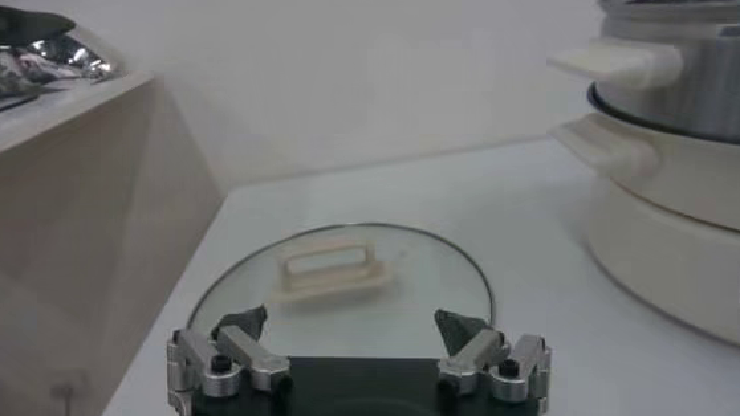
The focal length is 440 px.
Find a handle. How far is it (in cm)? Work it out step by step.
Position in the image: (633, 65)
Edge pixels: (555, 57), (682, 70)
Apparent span = √((682 - 555)² + (70 - 57)²) = 128 px
Physical span ≈ 7.7 cm
Depth = focal length · physical span / apparent span = 440 · 7.7 / 128 = 26.5 cm
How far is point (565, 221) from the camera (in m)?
0.462
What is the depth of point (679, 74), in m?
0.253
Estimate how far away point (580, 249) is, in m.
0.417
